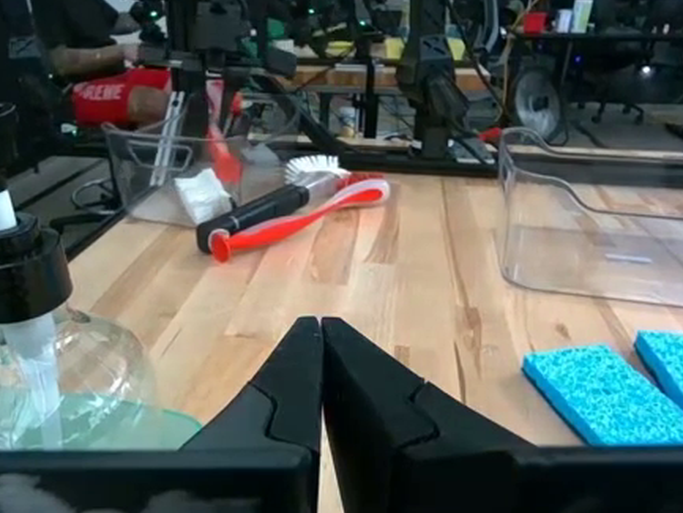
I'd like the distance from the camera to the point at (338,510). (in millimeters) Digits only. 263
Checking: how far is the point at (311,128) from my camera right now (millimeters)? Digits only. 750
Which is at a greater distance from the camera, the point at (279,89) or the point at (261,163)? point at (279,89)
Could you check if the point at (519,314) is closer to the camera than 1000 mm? Yes.
